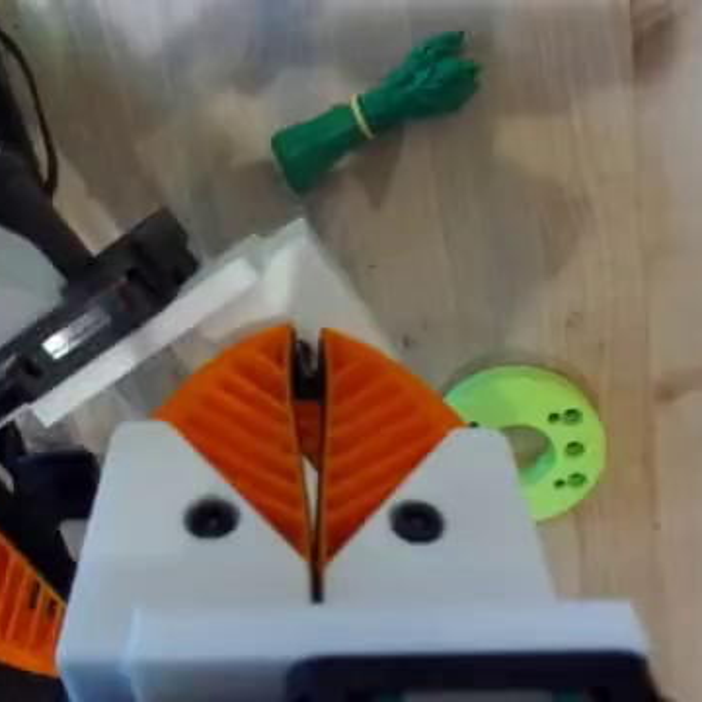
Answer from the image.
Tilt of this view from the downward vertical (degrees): 23
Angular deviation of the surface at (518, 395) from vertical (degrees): 83
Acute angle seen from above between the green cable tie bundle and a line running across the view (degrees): 27
